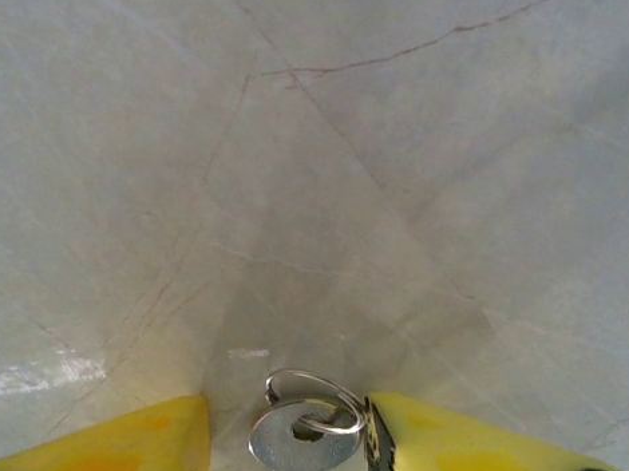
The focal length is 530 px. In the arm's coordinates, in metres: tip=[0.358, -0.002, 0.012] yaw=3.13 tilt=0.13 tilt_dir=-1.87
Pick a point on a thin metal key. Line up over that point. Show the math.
Thin metal key: pixel (299, 460)
Spot straight below the gripper: (287, 419)
Error right in the picture: about 0.002 m
Error up in the picture: about -0.010 m
Picture right, in the arm's axes = (cos(yaw), sin(yaw)) = (cos(3.13), sin(3.13)) = (-1.000, 0.012)
Picture up, in the arm's axes = (-sin(yaw), cos(yaw)) = (-0.012, -1.000)
Move = error right * picture right + error up * picture up = 0.002 * (-1.000, 0.012) + (-0.010) * (-0.012, -1.000) = (-0.002, 0.010) m
New position = tip + move = (0.358, -0.002) + (-0.002, 0.010) = (0.356, 0.008) m
Distance to move = sqrt((-0.002)^2 + 0.010^2) = 0.010 m
Already lined up (within 0.02 m)? 0.010 < 0.02, so yes
